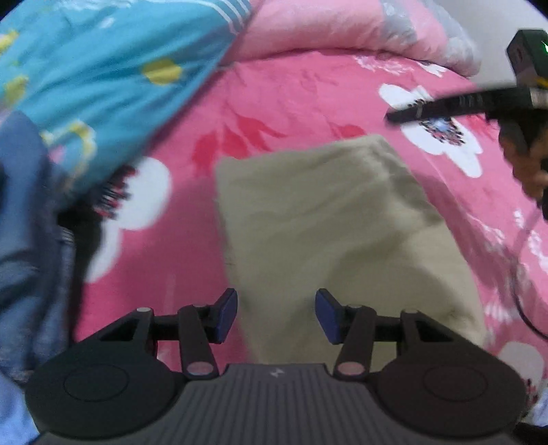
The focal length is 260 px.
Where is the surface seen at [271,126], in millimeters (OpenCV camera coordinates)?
(-5, -160, 344)

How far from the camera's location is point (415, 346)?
6.6 centimetres

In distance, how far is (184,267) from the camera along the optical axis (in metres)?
0.252

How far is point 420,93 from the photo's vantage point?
43.7 centimetres

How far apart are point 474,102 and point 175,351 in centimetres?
31.6

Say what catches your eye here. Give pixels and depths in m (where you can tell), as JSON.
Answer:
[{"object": "folded beige garment", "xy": [328, 219]}, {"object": "cable", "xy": [523, 318]}, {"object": "pink quilt", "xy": [325, 27], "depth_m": 0.394}, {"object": "pink flowered bedspread", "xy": [294, 102], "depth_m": 0.371}, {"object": "blue patterned quilt", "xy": [96, 75], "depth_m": 0.220}]

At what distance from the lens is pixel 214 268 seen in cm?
25.4

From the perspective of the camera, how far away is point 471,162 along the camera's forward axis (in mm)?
359

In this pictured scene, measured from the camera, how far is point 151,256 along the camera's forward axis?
0.834 ft

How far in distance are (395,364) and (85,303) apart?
11.61 inches

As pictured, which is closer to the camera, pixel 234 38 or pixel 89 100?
pixel 89 100

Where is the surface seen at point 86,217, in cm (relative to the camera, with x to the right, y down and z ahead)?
(-23.5, -2.6, 25.7)

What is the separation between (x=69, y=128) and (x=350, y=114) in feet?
1.330

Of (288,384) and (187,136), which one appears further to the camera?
(187,136)

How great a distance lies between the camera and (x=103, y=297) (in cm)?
22.8

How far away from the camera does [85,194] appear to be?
264 millimetres

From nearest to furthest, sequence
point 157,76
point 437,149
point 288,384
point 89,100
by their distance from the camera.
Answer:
1. point 288,384
2. point 89,100
3. point 157,76
4. point 437,149

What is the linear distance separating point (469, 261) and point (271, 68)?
0.465 meters
